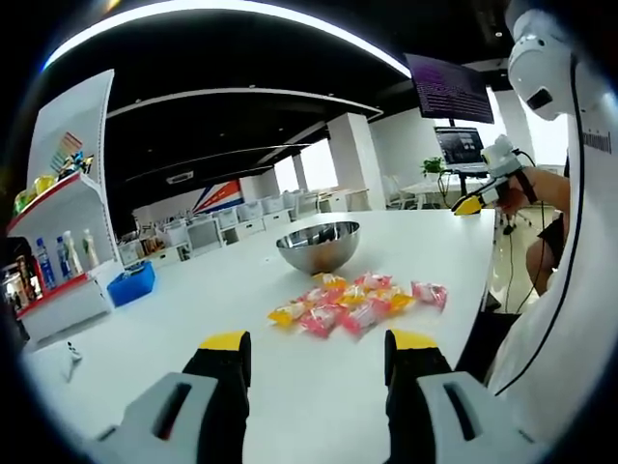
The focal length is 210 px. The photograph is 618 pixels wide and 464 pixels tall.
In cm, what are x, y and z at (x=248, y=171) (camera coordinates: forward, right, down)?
(604.9, -217.5, -204.0)

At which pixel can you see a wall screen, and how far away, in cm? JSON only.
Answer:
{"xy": [450, 90], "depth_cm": 66.9}

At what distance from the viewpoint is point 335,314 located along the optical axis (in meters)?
0.276

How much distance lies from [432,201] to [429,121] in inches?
109.34

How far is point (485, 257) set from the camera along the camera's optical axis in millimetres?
315

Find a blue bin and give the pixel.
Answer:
(132, 284)

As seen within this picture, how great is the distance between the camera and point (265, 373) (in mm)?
201

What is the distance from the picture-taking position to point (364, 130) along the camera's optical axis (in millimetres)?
4235

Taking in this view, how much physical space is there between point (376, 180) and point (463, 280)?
176.74 inches

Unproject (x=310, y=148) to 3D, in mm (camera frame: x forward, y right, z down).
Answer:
(5295, -171, -2410)

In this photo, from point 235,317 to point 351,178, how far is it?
4435mm

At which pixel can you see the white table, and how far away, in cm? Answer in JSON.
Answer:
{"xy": [192, 309], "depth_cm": 39.8}

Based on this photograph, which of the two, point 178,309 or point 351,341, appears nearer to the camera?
point 351,341

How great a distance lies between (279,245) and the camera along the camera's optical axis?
467 mm

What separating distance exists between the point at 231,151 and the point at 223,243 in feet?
11.094

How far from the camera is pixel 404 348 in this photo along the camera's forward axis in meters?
0.078

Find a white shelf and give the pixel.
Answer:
(54, 213)

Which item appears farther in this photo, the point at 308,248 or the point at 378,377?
the point at 308,248

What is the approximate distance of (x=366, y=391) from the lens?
153 mm

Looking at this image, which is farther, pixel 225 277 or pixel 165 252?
pixel 165 252

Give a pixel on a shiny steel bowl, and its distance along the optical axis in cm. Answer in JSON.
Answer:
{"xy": [320, 256], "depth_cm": 39.4}

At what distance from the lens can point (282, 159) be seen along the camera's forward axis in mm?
5665
